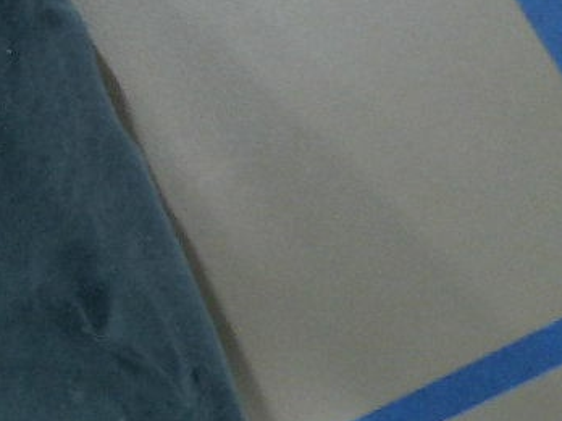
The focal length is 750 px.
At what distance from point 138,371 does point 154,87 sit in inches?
3.10

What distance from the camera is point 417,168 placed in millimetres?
199

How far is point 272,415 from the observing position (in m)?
0.205

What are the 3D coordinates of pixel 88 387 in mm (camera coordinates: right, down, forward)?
(-54, 50, 207)

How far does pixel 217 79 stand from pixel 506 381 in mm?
108

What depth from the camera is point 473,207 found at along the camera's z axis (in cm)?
19.8

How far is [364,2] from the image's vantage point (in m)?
0.199

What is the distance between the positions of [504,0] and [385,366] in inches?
3.91

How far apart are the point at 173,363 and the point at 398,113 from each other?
0.089 metres

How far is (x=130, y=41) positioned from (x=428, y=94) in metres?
0.083

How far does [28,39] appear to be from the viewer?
0.206 metres

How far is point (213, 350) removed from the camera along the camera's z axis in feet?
0.648

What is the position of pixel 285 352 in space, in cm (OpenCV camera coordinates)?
(0.1, 3.8, 20.4)

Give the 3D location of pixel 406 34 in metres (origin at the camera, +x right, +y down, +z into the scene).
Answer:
(0.033, -0.046, 0.198)

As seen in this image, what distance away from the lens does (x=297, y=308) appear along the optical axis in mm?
203

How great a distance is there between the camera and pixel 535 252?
0.196m

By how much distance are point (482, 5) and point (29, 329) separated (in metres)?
0.151

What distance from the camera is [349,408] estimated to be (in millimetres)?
202
